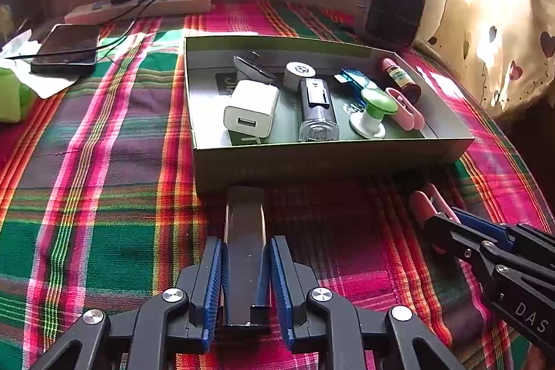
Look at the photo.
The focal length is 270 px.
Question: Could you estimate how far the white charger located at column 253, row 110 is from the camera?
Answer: 17.0cm.

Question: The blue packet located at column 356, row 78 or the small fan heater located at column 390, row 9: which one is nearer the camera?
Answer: The blue packet.

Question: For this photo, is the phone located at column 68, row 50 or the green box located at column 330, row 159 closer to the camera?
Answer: The green box.

